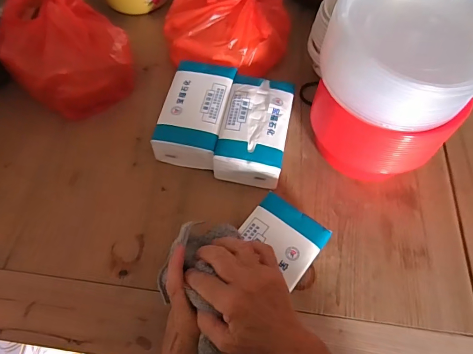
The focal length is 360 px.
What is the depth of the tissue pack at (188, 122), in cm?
53.1
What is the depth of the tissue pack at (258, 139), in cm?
51.6
